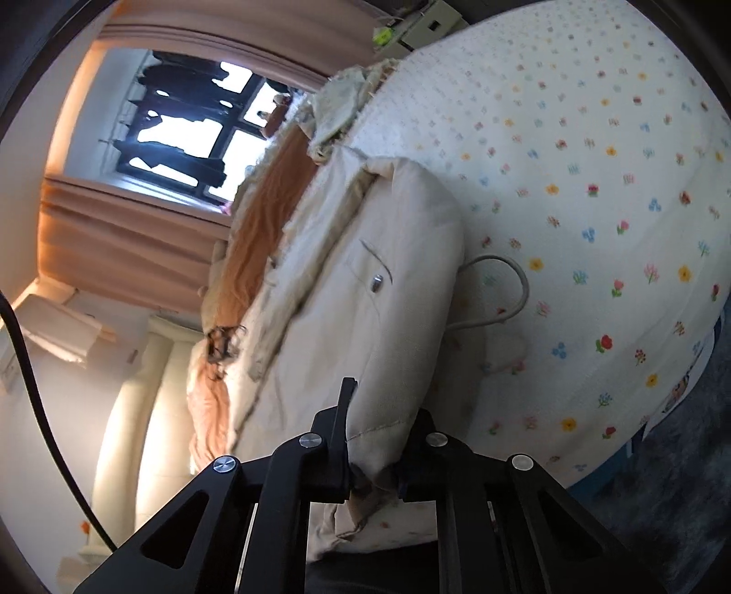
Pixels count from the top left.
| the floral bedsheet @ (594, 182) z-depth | 0.099 m |
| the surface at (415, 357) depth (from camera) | 0.091 m |
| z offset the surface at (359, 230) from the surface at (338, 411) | 0.198 m |
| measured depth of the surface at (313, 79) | 1.102 m |
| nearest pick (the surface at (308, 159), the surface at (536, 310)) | The surface at (536, 310) |
